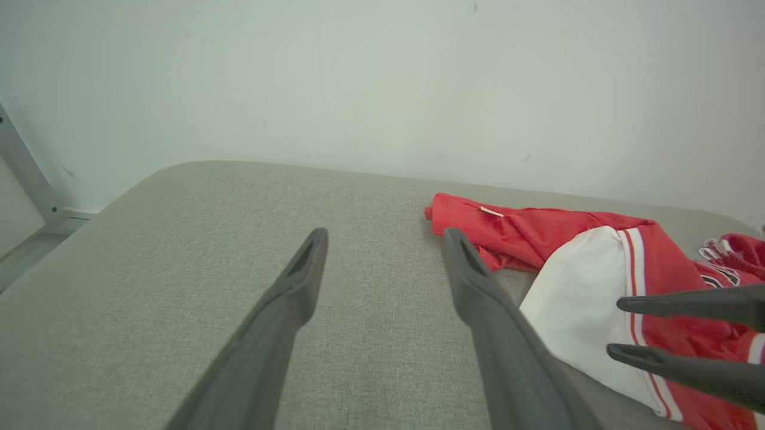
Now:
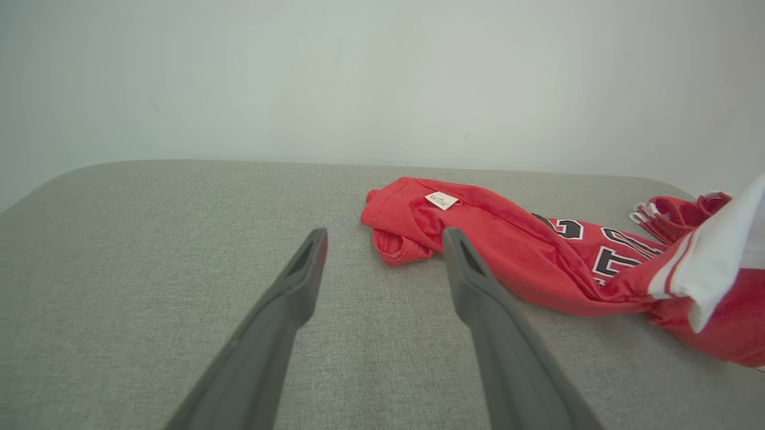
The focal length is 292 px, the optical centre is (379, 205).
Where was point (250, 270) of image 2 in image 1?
[338, 267]
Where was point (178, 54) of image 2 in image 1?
[269, 69]
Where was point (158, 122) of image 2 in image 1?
[243, 127]
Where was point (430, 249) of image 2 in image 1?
[501, 265]
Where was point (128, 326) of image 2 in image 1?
[241, 303]
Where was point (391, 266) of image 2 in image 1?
hidden
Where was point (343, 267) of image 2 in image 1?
[419, 272]
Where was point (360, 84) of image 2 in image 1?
[427, 103]
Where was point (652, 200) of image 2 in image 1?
[725, 237]
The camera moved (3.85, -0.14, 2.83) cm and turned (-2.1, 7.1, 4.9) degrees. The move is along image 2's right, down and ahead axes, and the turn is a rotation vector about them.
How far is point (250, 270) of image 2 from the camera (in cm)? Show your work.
In image 1: (338, 267)
Lens distortion: small
Without the rotation = (338, 267) rotated by (2.1, -7.1, -4.9) degrees = (306, 262)
Parallax in x = 306 - 250 = 56 px
Pixels from centre = 306 - 379 = -73 px
Depth = (focal length * move right - pixels from centre * move ahead) / parallax = (292 * 3.85 - (-73) * 2.83) / 56 = (1124.2 - (-206.59)) / 56 = 1330.79 / 56 = 23.8 cm
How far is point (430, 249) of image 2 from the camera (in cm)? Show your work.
In image 1: (501, 265)
Lens distortion: small
Without the rotation = (501, 265) rotated by (2.1, -7.1, -4.9) degrees = (464, 243)
Parallax in x = 464 - 430 = 34 px
Pixels from centre = 464 - 379 = 85 px
Depth = (focal length * move right - pixels from centre * move ahead) / parallax = (292 * 3.85 - 85 * 2.83) / 34 = (1124.2 - 240.55) / 34 = 883.65 / 34 = 26.0 cm
